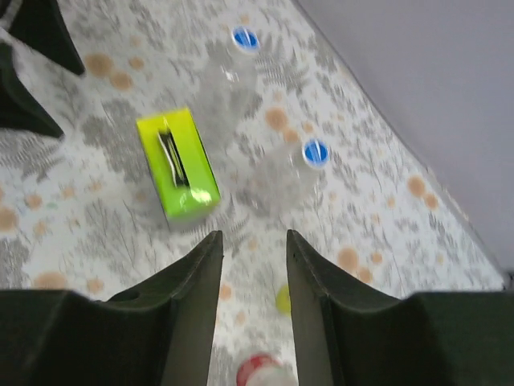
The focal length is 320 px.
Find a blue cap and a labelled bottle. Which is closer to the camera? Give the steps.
Blue cap: at (315, 148), depth ~ 30.4 cm
Labelled bottle: at (220, 104), depth ~ 51.6 cm
Depths: 30.4 < 51.6
Answer: blue cap
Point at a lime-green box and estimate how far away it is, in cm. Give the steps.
Position in the image: (185, 203)
Edge pixels: (152, 174), (206, 155)
Apparent size = sqrt((206 - 152)**2 + (174 - 155)**2) = 57 px
Actual size ~ 5.2 cm
Distance = focal length * actual size / apparent size = 320 * 5.2 / 57 = 29.2 cm
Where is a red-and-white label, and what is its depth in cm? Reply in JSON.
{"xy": [261, 361], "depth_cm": 38.9}
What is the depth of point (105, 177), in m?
0.447
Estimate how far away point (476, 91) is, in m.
0.468
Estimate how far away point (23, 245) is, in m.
0.405
